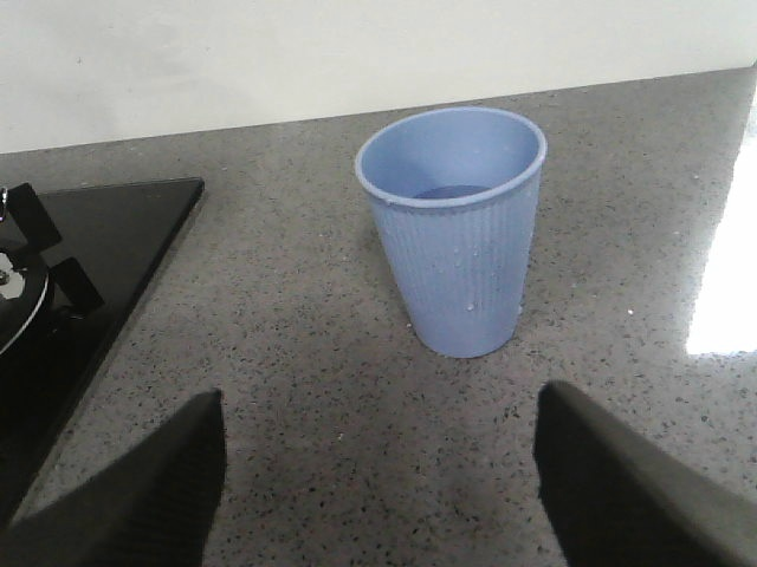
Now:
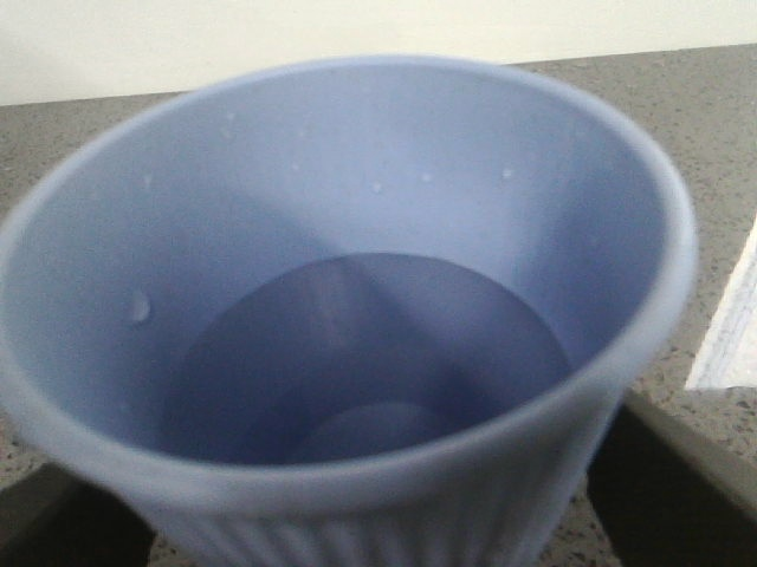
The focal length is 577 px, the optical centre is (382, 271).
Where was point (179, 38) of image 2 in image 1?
[318, 83]
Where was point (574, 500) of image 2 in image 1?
on the gripper
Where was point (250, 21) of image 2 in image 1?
[364, 71]
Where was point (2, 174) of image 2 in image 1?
[219, 172]
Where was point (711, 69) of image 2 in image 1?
[676, 88]
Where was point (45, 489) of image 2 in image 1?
on the gripper
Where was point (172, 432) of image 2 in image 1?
on the gripper
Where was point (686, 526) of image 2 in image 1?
on the gripper
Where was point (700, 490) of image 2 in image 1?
on the gripper
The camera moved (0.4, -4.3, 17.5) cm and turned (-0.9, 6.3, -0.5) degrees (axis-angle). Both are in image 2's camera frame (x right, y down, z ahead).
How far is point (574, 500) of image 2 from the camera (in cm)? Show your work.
Same point in image 1: it moves with the camera, so can't triangulate
Depth by eye ≈ 10.8 cm
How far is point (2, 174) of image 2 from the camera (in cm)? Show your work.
Same point in image 1: (219, 172)
Lens distortion: small
Corrected for the turn = (219, 172) rotated by (0.9, -6.3, 0.5) degrees = (148, 157)
Disparity in x = 148 - 2 = 146 px
Pixels from centre = 148 - 382 = -234 px
Depth = (focal length · move right - pixels from centre · move ahead) / disparity = (577 · 0.4 - (-234) · 17.5) / 146 = (230.8 - (-4095)) / 146 = 4325.8 / 146 = 29.6 cm
